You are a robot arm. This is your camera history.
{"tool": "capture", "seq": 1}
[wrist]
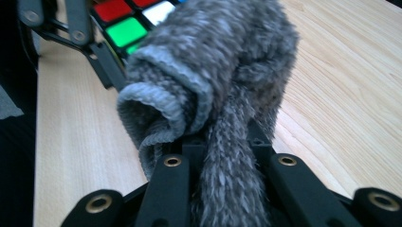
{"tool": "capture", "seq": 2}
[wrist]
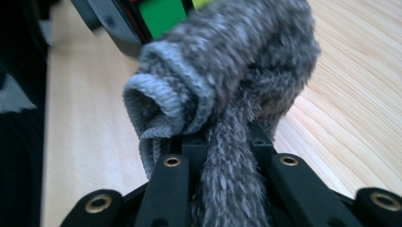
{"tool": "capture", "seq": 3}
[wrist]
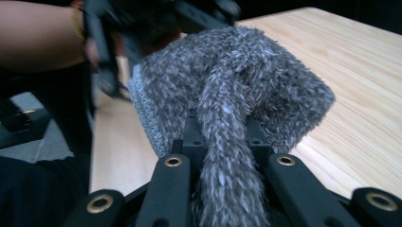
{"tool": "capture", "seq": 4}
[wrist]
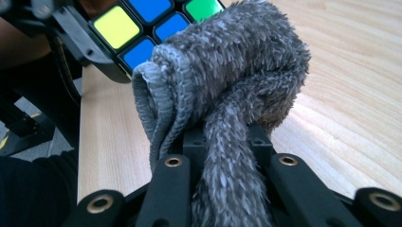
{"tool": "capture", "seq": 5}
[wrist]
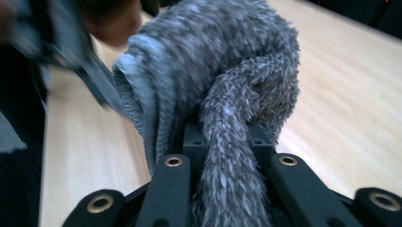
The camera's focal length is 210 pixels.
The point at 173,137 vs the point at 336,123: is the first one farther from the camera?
Nope
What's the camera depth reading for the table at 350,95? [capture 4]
211 mm
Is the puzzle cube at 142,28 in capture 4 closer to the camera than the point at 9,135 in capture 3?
Yep
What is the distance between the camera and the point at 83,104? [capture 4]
286 mm
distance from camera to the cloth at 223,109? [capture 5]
82 mm
